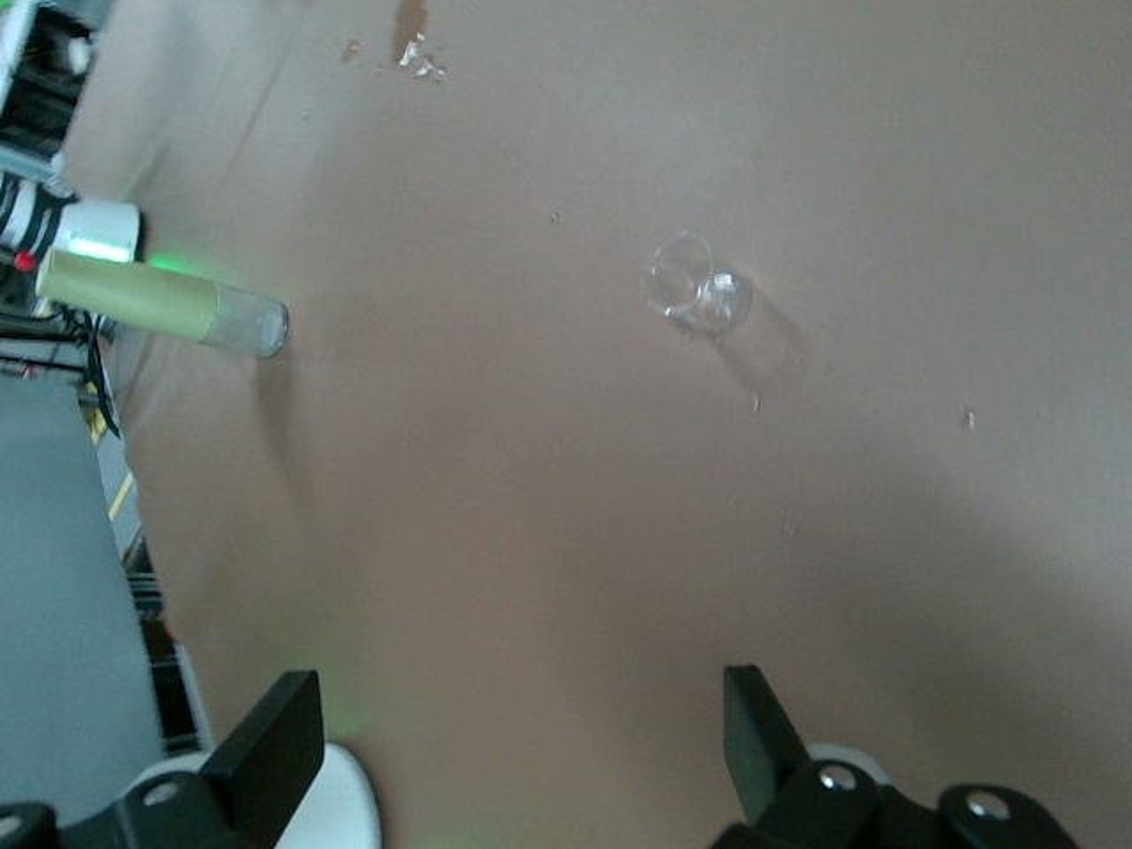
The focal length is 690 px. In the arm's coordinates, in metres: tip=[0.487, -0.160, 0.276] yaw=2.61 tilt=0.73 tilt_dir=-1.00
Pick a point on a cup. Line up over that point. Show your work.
Cup: at (697, 292)
Going straight down, the gripper lands at: (863, 605)
Offset right in the image ≈ -0.090 m
Offset up in the image ≈ 0.207 m
Image right, in the arm's axes = (cos(yaw), sin(yaw)) = (cos(2.61), sin(2.61)) = (-0.862, 0.507)
Image up, in the arm's axes = (-sin(yaw), cos(yaw)) = (-0.507, -0.862)
Move = offset right · image right + offset up · image up = -0.090 · (-0.862, 0.507) + 0.207 · (-0.507, -0.862) = (-0.027, -0.224) m
Goal = tip + move = (0.487, -0.160) + (-0.027, -0.224) = (0.460, -0.384) m
Length of the move = √((-0.027)² + (-0.224)²) = 0.226 m
Already lined up (within 0.02 m)? 0.226 ≥ 0.02, so no
